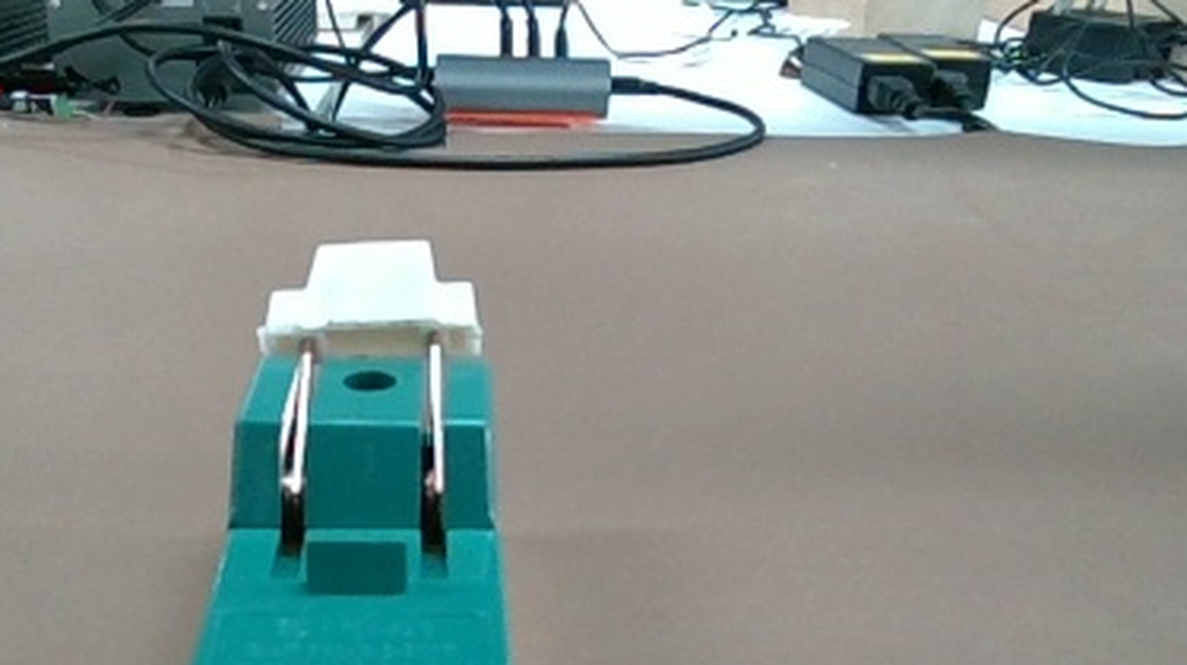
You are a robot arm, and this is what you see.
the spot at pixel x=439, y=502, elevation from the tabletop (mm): 36
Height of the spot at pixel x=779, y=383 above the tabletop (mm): 0
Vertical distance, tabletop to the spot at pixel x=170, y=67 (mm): 25
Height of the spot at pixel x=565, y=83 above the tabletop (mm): 18
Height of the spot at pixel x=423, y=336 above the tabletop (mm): 51
